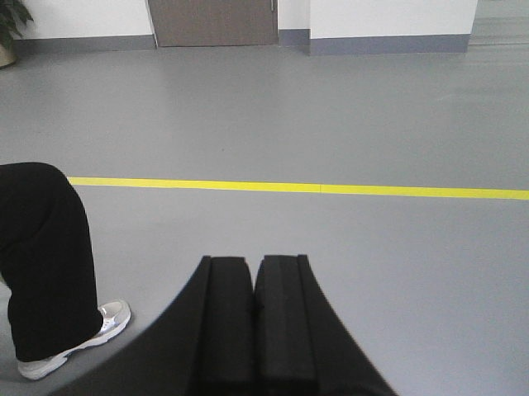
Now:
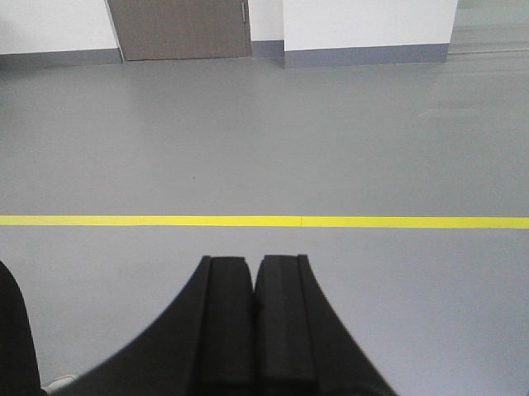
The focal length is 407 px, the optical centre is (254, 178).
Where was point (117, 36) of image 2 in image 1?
[152, 23]
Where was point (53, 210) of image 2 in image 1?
[97, 174]
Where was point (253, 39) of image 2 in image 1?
[280, 27]
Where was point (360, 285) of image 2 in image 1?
[372, 241]
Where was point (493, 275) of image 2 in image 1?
[494, 237]
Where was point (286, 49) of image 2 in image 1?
[312, 37]
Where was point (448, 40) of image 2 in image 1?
[469, 31]
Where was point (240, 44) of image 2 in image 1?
[267, 32]
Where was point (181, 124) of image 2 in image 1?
[211, 104]
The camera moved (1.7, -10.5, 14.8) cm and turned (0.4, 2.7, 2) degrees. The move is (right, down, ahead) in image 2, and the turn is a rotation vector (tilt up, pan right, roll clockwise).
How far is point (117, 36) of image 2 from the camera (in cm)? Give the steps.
In image 1: (152, 23)
Lens distortion: small
Without the rotation = (152, 23) rotated by (-0.4, -2.7, -2) degrees = (126, 28)
Parallax in x = 126 − 117 = 9 px, too small to triangulate
Depth ≈ 286.7 cm
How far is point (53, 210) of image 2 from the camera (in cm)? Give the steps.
In image 1: (97, 174)
Lens distortion: small
Without the rotation = (97, 174) rotated by (-0.4, -2.7, -2) degrees = (75, 183)
Parallax in y = 183 − 210 = -27 px
Pixels from centre = 183 − 178 = 5 px
Depth = (focal length × move down − pixels from centre × move ahead) ÷ parallax = (407 × (-10.5) − 5 × 14.8) ÷ (-27) = (-4273.5 − 74) ÷ (-27) = -4347.5 ÷ (-27) = 161.0 cm
